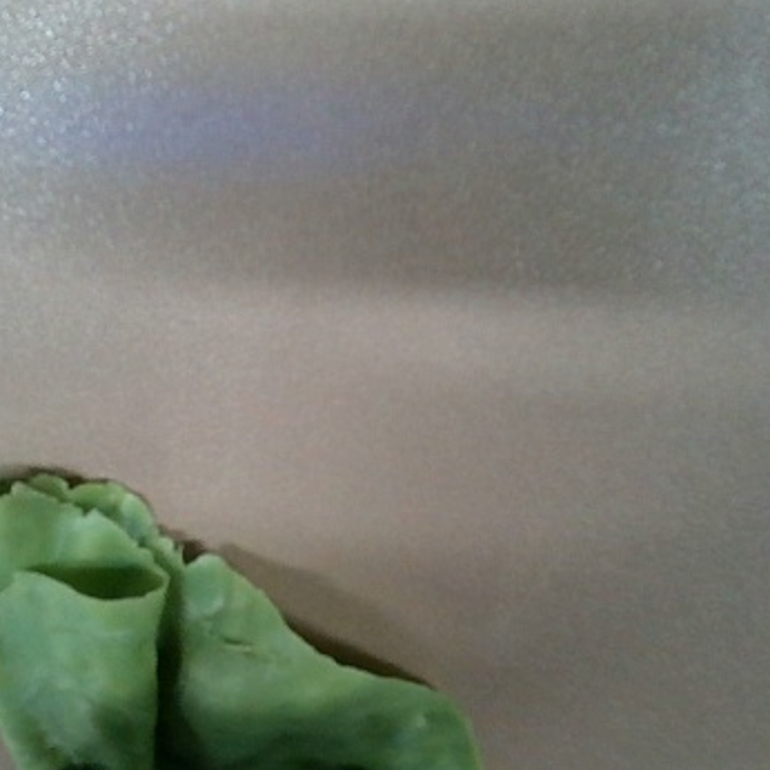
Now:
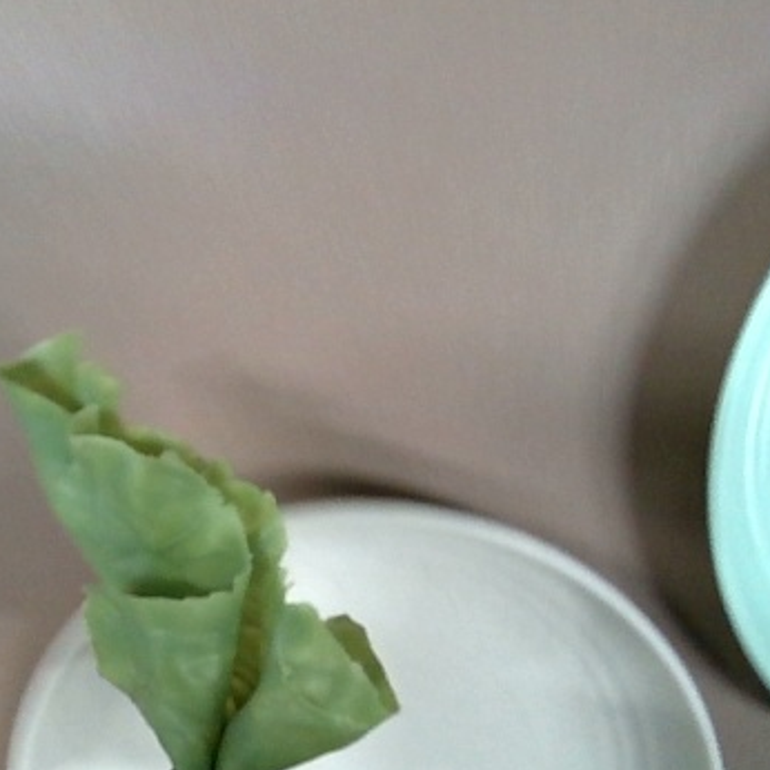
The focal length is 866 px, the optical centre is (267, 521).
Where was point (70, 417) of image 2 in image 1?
moved
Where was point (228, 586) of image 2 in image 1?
moved
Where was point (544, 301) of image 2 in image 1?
out of view
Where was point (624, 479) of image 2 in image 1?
out of view
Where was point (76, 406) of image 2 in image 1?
moved
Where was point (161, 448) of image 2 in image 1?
moved
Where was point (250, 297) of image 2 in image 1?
out of view
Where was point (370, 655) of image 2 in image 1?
moved
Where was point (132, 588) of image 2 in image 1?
moved
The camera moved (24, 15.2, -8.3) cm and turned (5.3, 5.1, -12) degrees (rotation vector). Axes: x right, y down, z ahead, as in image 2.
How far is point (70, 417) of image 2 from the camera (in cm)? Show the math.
Match in image 1: it moved, so can't triangulate
Depth ≈ 12.9 cm
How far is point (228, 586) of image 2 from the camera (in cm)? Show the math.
Match in image 1: it moved, so can't triangulate
Depth ≈ 13.3 cm
